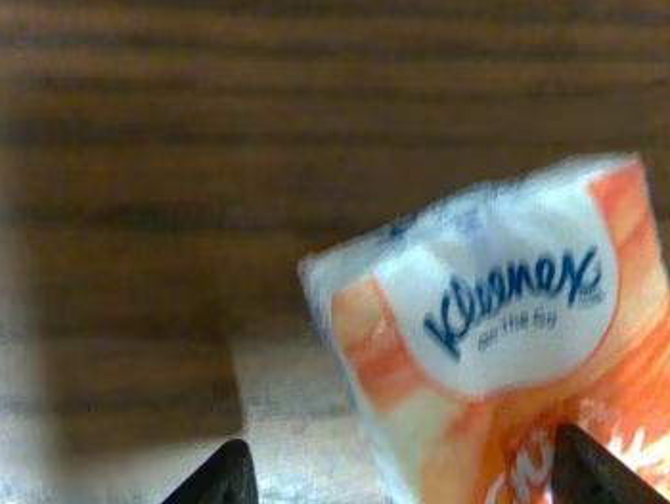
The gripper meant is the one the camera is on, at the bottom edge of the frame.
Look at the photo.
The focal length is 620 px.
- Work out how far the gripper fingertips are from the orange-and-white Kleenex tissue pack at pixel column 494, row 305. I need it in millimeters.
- 34 millimetres.
